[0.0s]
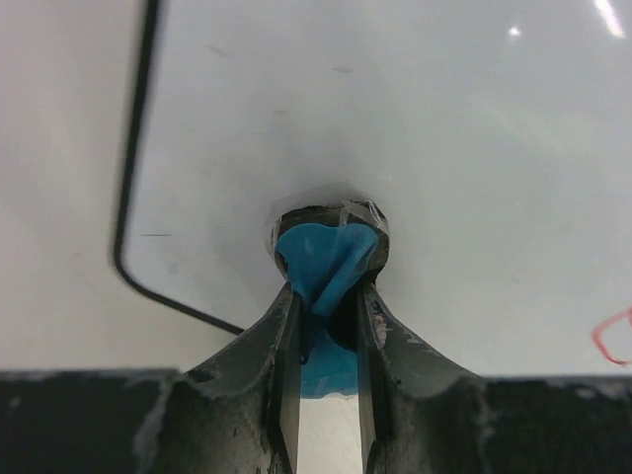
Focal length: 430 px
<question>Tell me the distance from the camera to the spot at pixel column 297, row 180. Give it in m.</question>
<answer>0.138m.</answer>
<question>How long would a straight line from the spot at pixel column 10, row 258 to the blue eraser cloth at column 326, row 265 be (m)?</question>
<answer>0.169m.</answer>
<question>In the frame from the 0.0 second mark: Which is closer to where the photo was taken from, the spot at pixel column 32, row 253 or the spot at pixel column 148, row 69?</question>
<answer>The spot at pixel column 148, row 69.</answer>
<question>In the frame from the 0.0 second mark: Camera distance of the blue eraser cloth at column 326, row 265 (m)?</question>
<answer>0.124m.</answer>
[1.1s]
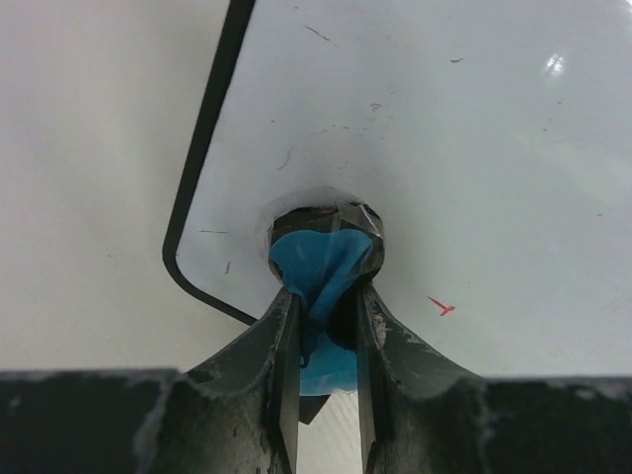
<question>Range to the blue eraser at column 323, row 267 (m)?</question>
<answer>0.126m.</answer>
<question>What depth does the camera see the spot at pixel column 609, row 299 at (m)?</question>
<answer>0.123m.</answer>
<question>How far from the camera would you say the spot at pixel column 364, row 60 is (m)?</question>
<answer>0.098m.</answer>
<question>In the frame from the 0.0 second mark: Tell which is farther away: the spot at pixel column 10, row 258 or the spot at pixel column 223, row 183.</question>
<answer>The spot at pixel column 10, row 258.</answer>
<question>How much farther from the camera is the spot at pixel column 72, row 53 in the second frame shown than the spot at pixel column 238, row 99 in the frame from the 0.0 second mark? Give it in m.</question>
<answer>0.076m.</answer>
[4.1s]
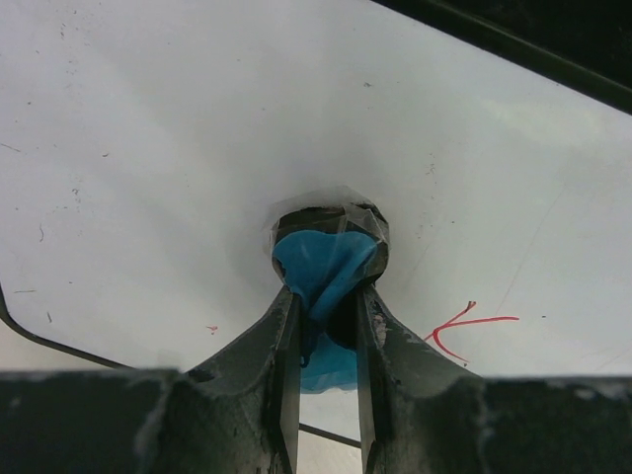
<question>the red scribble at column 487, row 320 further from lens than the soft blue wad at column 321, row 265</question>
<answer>Yes.</answer>
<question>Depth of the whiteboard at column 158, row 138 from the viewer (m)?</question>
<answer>0.130m.</answer>
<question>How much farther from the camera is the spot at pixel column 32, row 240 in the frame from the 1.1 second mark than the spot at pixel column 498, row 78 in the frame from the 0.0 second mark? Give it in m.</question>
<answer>0.083m.</answer>
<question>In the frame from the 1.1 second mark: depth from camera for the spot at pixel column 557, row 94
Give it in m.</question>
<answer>0.092m.</answer>
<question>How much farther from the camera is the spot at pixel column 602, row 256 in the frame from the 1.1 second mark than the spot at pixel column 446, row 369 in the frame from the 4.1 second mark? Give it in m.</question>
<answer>0.039m.</answer>
